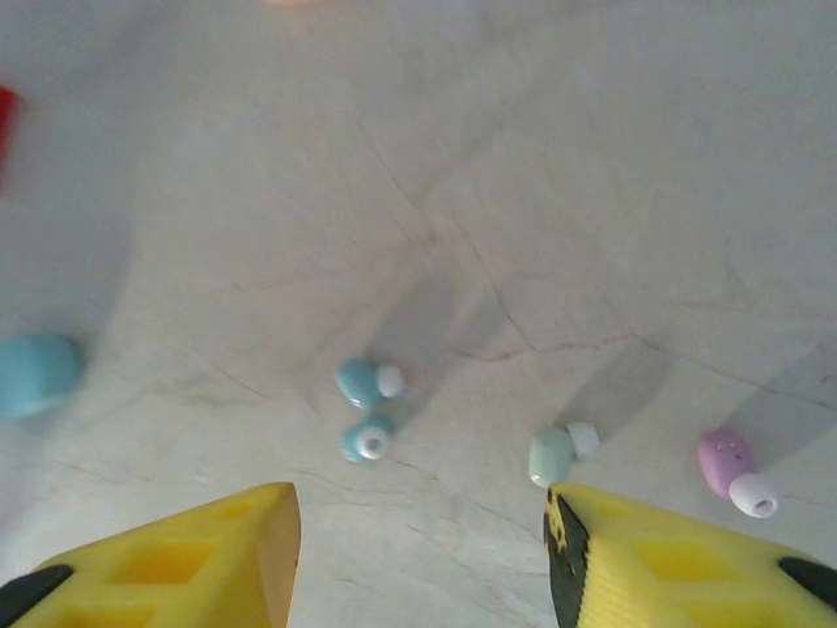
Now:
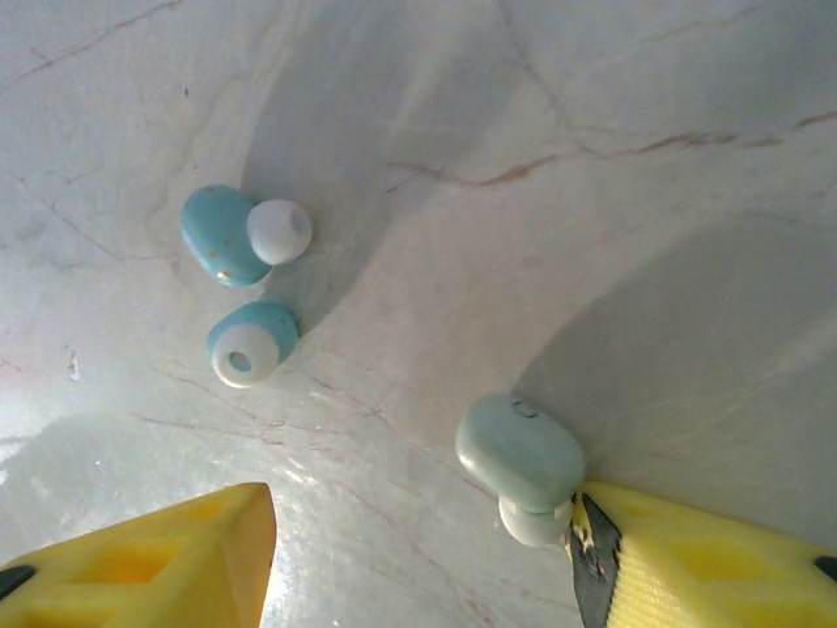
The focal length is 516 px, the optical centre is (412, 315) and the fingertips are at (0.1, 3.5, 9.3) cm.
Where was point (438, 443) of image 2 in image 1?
[469, 489]
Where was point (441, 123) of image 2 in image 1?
[471, 334]
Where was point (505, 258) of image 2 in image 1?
[501, 392]
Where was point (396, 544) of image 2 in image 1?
[440, 558]
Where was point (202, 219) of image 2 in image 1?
[351, 373]
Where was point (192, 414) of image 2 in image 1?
[305, 493]
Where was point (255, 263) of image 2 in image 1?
[377, 396]
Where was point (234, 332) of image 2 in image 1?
[369, 429]
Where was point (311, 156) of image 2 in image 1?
[406, 345]
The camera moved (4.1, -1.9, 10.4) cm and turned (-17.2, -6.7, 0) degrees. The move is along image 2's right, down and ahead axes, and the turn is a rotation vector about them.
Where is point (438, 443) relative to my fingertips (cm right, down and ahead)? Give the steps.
Same point in image 1: (469, 489)
Lens distortion: small
Without the rotation = (469, 489) rotated by (17.2, 6.7, 0) degrees = (527, 329)
Shift in y = 329 - 443 = -114 px
Pixels from centre = 329 - 315 = 14 px
Depth = (focal length · move down - pixels from centre · move ahead) / shift = (516 · (-1.9) - 14 · 10.4) / (-114) = (-980.4 - 145.6) / (-114) = -1126 / (-114) = 9.9 cm
Right of the camera = (x - centre x) · depth / focal length = (438 - 412) · 9.9 / 516 = 0.5 cm
Down from the camera = (y - centre y) · depth / focal length = (443 - 315) · 9.9 / 516 = 2.5 cm
From the fingertips = (right, down, depth) - fingertips = (0.5, 2.5, 9.9) - (0.1, 3.5, 9.3) = (0.4, -1.0, 0.6) cm
Would the fingertips close on that exact spot? maybe
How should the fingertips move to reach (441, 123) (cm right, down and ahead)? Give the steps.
Same point in image 1: (471, 334)
Lens distortion: small
Without the rotation = (471, 334) rotated by (17.2, 6.7, 0) degrees = (537, 174)
Shift in x = 537 - 441 = 96 px
Pixels from centre = 537 - 412 = 125 px
Depth = (focal length · move right - pixels from centre · move ahead) / shift = (516 · 4.1 - 125 · 10.4) / 96 = (2115.6 - 1300) / 96 = 815.6 / 96 = 8.5 cm
Right of the camera = (x - centre x) · depth / focal length = (441 - 412) · 8.5 / 516 = 0.5 cm
Down from the camera = (y - centre y) · depth / focal length = (123 - 315) · 8.5 / 516 = -3.2 cm
From the fingertips = (right, down, depth) - fingertips = (0.5, -3.2, 8.5) - (0.1, 3.5, 9.3) = (0.4, -6.7, -0.8) cm
Would the fingertips close on that exact spot? no
